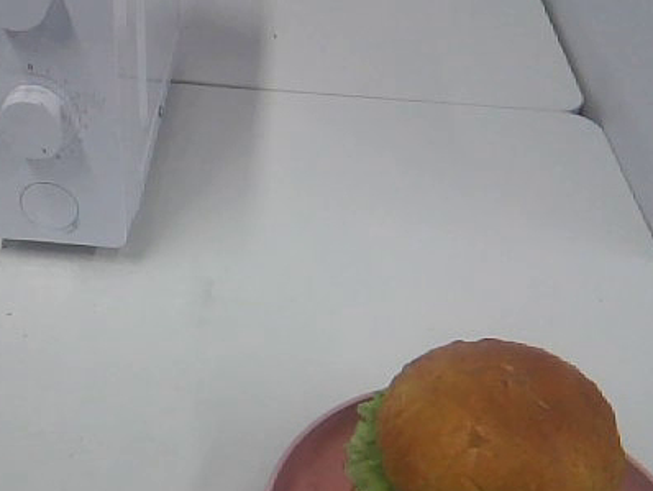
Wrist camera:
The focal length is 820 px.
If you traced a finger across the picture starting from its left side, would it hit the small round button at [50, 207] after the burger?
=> no
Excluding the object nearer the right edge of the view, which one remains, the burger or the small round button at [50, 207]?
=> the small round button
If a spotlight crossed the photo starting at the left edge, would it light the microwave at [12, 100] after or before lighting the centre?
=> before
